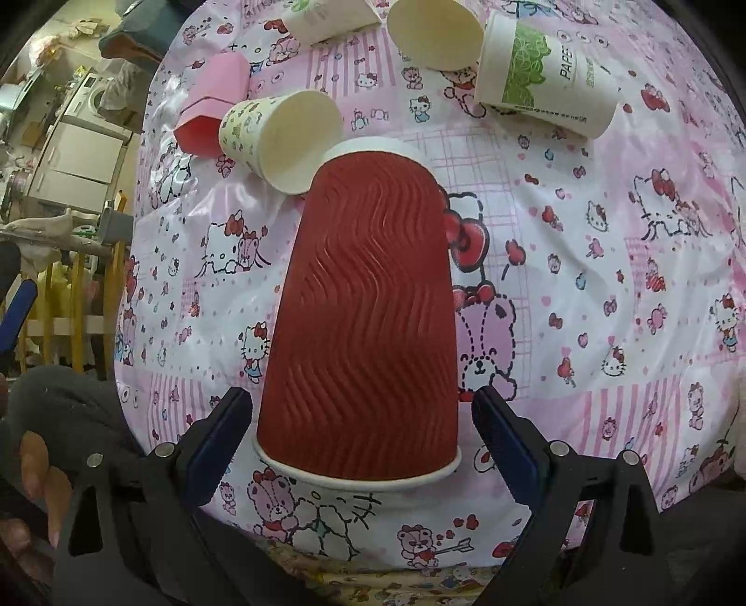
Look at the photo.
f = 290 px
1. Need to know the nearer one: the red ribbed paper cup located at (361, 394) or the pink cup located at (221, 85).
The red ribbed paper cup sits closer.
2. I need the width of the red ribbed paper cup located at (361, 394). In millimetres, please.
That'd be about 60 millimetres.
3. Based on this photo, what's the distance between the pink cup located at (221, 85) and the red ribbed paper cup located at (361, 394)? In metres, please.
Somewhere around 0.284 metres.
